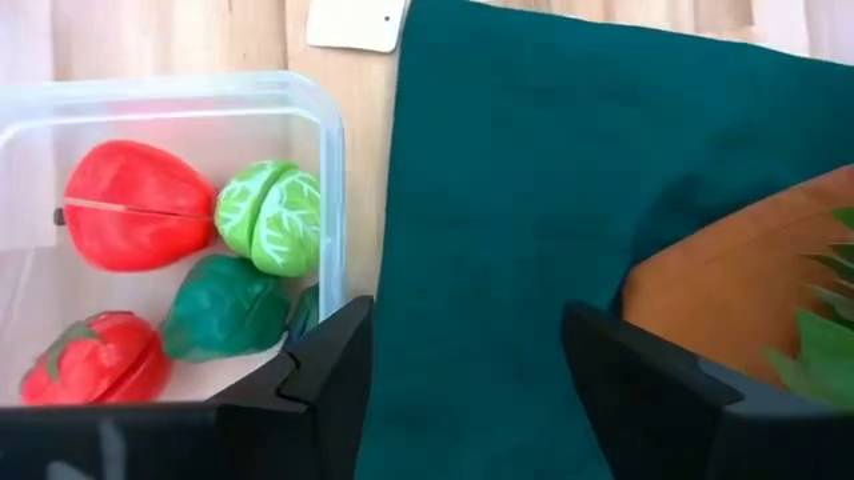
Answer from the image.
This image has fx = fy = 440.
**Question:** Reading the image from right to left, which do you come to first, the red tomato @ (80, 359) or the small white block @ (356, 20)?
**Answer:** the small white block

**Question:** If the camera rolled a full turn around its lens axis, which side of the image would the red fruit @ (134, 207) be on, left or right?
**Answer:** left

**Question:** If the small white block @ (356, 20) were nudged slightly to the right in the image, would the gap between it and the red tomato @ (80, 359) in the photo shrink?
**Answer:** no

**Question:** If the gripper moved a little to the right in this view, would it get closer to the red fruit @ (134, 207)?
**Answer:** no

